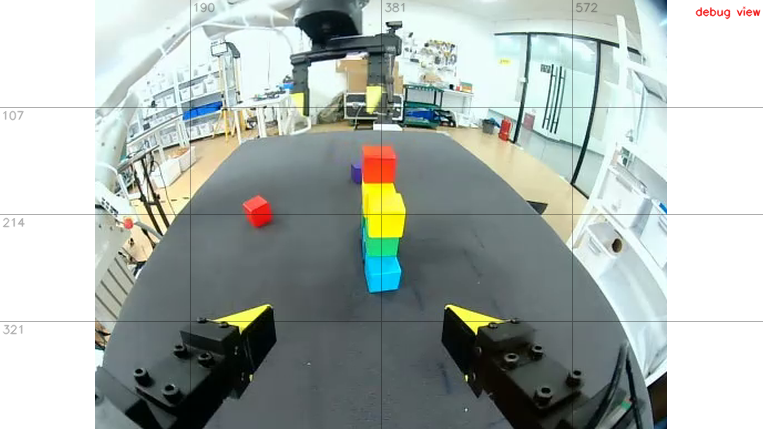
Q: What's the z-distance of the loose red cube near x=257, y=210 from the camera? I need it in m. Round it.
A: 0.3 m
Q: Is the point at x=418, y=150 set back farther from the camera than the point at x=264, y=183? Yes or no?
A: Yes
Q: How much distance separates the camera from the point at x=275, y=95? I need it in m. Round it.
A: 2.1 m
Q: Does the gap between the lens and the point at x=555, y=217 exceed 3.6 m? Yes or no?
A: No
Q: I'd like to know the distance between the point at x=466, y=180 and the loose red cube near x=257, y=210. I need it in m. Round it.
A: 0.4 m
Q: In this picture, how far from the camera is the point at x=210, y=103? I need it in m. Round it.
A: 3.2 m
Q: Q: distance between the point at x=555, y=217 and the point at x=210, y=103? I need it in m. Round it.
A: 5.5 m
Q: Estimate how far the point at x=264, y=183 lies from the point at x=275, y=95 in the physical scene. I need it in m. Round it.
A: 2.3 m
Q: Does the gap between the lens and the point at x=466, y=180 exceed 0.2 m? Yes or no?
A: Yes
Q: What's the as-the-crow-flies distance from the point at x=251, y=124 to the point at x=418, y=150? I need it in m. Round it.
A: 4.0 m
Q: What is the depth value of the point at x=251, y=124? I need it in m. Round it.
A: 3.5 m
